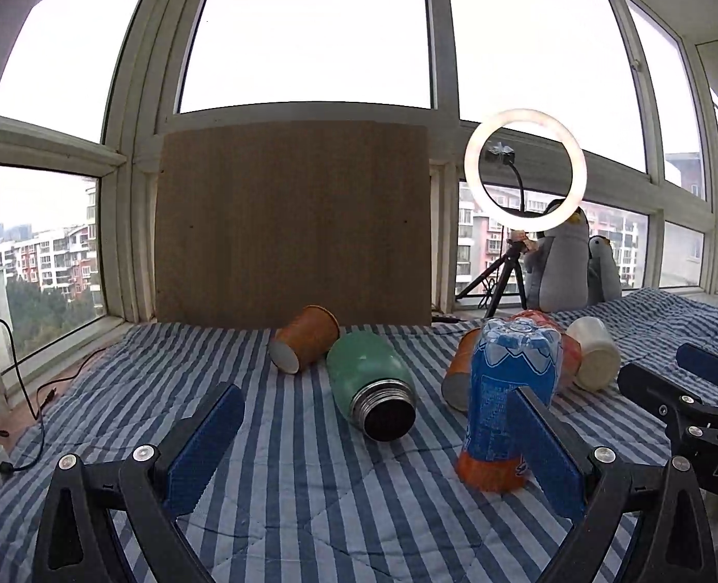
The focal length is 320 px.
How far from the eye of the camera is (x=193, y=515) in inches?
6.34

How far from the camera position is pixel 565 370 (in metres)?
0.304

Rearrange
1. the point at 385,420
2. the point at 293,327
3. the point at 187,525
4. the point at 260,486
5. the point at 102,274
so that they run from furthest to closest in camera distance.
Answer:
the point at 102,274 → the point at 293,327 → the point at 385,420 → the point at 260,486 → the point at 187,525

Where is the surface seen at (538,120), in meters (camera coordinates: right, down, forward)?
(0.334, -0.323, 0.466)

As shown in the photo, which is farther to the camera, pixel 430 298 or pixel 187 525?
pixel 430 298

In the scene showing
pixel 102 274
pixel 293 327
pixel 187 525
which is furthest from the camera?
pixel 102 274

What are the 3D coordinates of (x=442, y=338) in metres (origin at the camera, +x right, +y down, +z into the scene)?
(0.140, 0.080, 0.520)

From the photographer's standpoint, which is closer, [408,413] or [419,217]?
[408,413]

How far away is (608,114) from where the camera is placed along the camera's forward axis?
688mm

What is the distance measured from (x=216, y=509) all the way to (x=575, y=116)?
1.125m

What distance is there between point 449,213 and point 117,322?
77.7 cm

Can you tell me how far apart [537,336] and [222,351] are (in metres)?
0.427

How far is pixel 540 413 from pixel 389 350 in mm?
243

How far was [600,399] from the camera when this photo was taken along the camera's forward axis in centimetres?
28.7

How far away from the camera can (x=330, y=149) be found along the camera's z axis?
568 mm

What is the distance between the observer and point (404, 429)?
255 mm

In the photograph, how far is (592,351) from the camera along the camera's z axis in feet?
0.999

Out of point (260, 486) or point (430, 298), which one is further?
point (430, 298)

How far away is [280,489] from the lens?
0.664 ft

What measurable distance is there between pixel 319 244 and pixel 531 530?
0.536 metres

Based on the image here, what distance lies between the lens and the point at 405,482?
0.699 ft

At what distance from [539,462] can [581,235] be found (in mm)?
765

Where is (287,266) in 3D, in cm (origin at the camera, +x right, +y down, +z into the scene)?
(-13.3, -4.5, 57.8)
